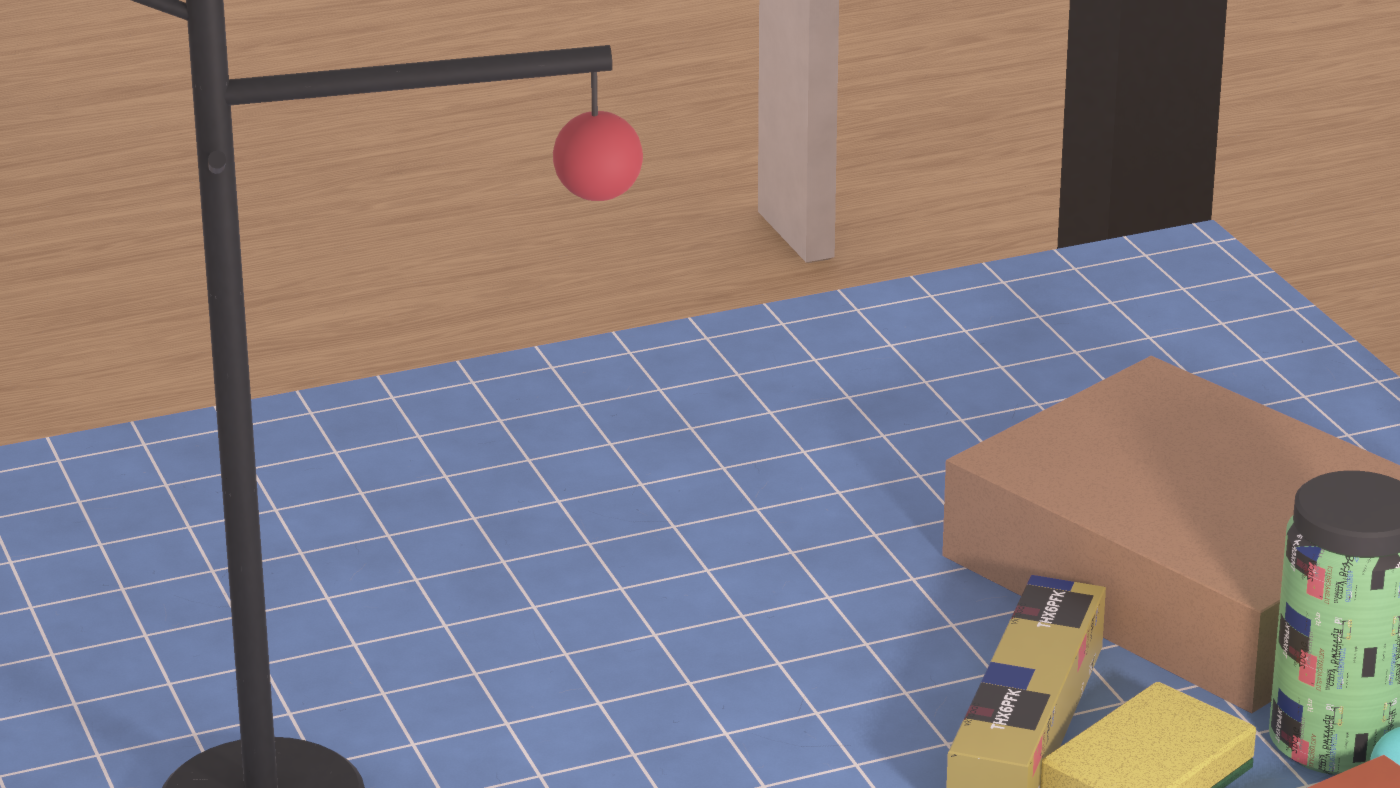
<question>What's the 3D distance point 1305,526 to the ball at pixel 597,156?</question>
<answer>0.42 meters</answer>
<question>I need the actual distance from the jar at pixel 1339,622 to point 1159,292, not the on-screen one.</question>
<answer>0.57 meters</answer>
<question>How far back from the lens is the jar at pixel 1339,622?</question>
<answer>1.88 meters</answer>
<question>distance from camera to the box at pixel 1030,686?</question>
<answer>1.93 meters</answer>
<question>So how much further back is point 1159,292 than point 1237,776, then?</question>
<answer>0.49 meters</answer>
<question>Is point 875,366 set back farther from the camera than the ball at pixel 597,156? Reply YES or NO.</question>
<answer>YES</answer>
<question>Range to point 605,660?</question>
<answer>2.03 meters</answer>
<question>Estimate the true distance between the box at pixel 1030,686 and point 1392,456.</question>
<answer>0.40 meters</answer>
